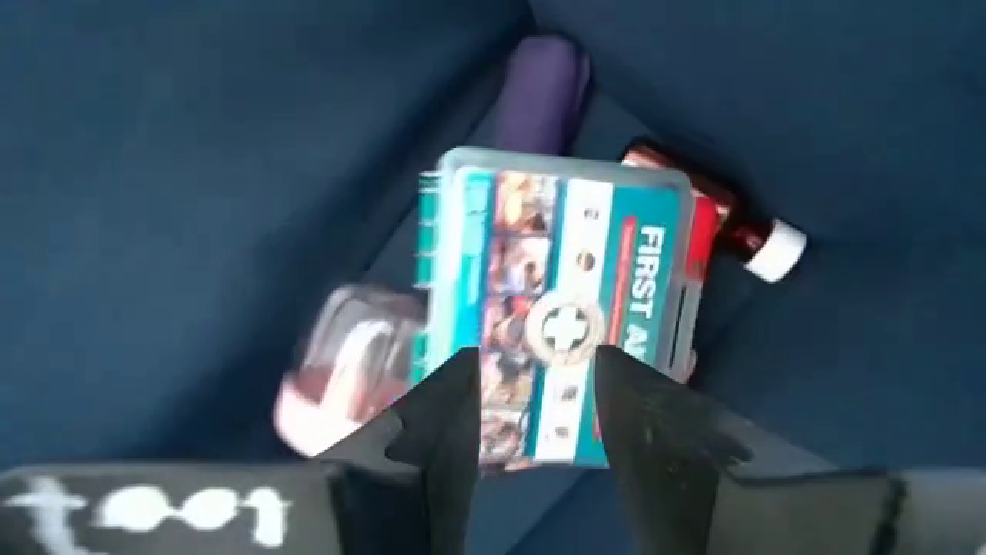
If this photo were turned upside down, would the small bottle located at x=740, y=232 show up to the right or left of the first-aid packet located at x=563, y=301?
Left
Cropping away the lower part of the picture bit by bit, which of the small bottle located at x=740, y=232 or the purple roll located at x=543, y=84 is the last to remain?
The purple roll
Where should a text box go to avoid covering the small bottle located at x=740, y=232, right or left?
Left
